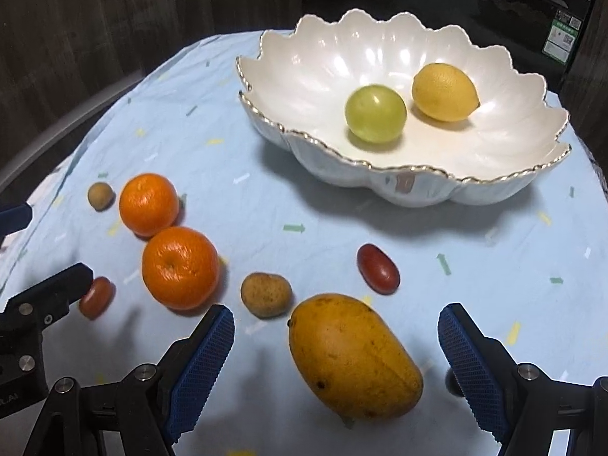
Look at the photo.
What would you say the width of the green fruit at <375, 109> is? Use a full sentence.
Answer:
The real-world width of the green fruit at <375, 109> is close to 4.8 centimeters.
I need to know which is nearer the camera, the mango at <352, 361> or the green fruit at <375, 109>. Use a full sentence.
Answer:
The nearer to the camera, of the mango at <352, 361> and the green fruit at <375, 109>, is the mango.
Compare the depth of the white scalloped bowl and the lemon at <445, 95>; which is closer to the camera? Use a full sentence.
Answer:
Looking at the white scalloped bowl and the lemon at <445, 95>, what sits nearer the lens is the lemon.
